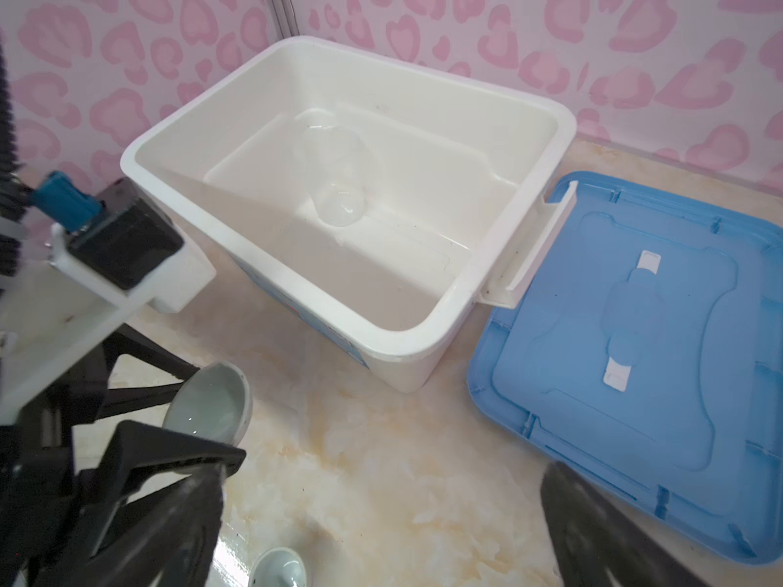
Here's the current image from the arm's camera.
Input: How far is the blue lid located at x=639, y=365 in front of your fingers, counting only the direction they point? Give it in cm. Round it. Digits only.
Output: 19
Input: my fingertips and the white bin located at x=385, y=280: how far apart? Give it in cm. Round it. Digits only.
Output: 31
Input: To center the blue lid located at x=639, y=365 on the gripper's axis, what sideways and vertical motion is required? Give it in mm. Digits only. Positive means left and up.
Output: [-248, -109]
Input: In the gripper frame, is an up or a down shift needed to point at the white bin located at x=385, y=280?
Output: down
